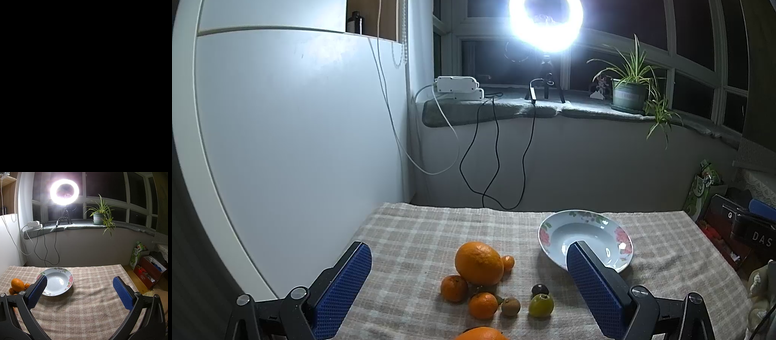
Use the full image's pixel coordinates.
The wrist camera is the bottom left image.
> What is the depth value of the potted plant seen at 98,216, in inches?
25.0in
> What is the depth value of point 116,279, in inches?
4.0in
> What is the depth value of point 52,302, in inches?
10.0in
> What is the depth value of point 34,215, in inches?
36.8in
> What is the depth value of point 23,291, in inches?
2.4in
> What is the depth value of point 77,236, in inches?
25.8in
